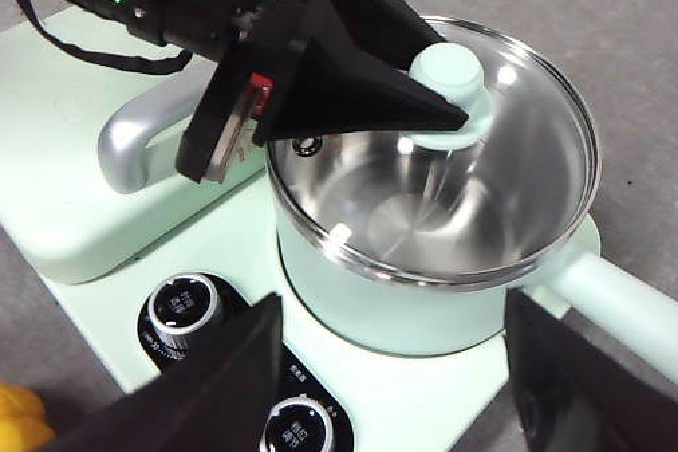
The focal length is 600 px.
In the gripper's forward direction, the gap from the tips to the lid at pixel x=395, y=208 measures 21.4 centimetres.
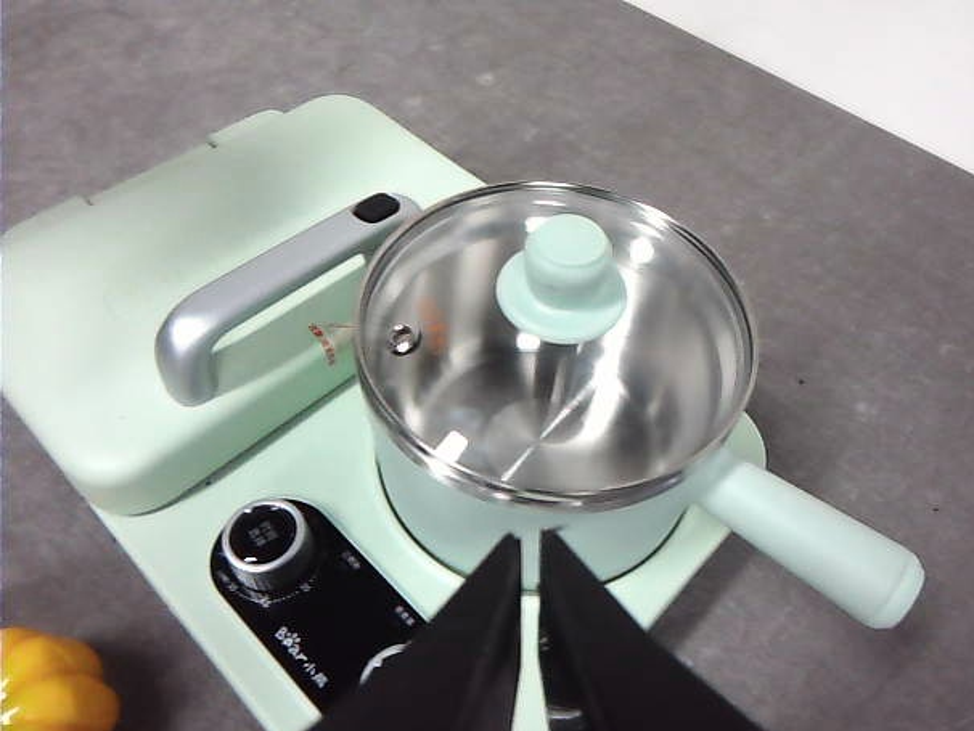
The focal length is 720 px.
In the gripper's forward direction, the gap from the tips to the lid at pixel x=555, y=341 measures 14.2 centimetres.
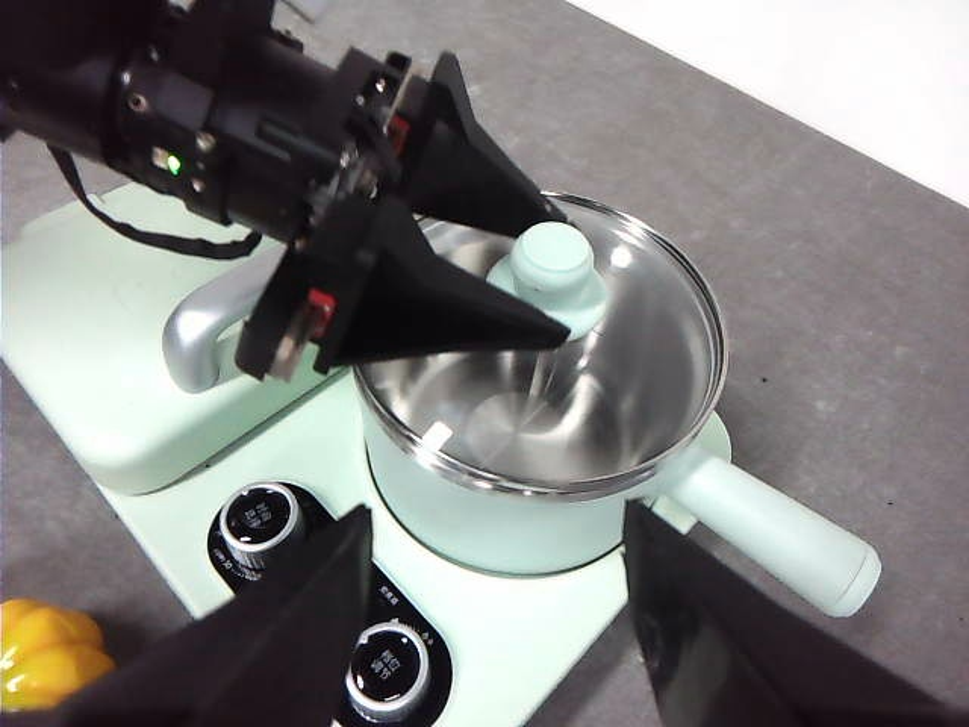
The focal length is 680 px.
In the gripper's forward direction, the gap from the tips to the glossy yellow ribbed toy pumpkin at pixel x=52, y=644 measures 12.0 centimetres.
